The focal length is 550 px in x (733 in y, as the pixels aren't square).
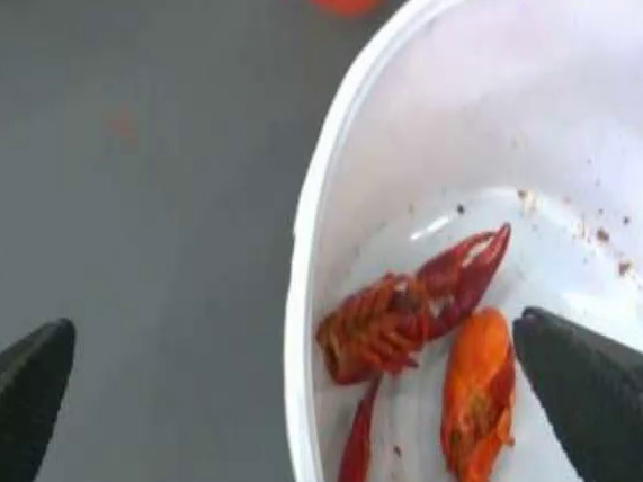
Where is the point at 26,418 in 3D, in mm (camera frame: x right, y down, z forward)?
(-54, 24, 92)

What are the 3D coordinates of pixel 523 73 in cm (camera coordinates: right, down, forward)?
(8.3, -5.2, 24.2)

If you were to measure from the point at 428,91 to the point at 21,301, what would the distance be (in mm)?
181

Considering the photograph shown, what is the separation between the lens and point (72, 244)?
230 mm

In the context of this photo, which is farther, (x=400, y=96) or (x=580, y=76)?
(x=580, y=76)

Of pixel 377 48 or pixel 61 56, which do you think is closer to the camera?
pixel 377 48

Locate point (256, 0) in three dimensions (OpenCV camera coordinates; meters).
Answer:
(-0.036, -0.097, 0.296)

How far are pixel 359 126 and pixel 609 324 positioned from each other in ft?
0.529

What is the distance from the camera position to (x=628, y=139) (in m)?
0.255

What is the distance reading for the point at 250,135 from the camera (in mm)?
268

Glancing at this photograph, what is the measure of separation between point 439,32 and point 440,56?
12mm

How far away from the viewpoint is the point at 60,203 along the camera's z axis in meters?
0.235

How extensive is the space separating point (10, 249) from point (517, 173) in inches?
9.32

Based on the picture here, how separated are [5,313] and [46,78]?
91mm

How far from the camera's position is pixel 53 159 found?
24.0 cm

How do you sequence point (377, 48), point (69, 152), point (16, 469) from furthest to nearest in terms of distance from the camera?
point (69, 152) > point (377, 48) > point (16, 469)

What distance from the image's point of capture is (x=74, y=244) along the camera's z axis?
23.0cm

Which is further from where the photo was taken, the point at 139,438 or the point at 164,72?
the point at 164,72

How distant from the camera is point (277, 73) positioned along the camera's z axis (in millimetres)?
284

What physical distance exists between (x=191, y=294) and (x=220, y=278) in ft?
0.045

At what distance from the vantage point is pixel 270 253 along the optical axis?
0.251 m

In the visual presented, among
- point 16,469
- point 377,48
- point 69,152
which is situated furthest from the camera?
point 69,152

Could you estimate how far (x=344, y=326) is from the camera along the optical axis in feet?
0.737
